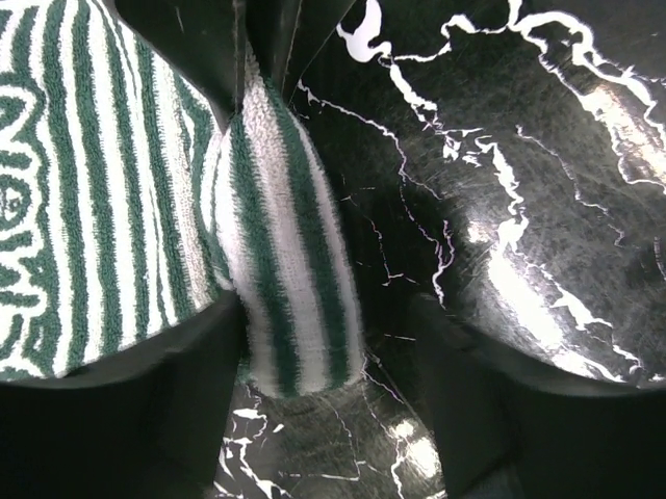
Q: how far do I still have to push forward to be even with the striped towel @ 139,210
Report lengths in millimeters. Just the number.
A: 46
Q: How much lateral travel brings the tool tip in line with the striped towel @ 139,210 (millimeters)?
A: left 83
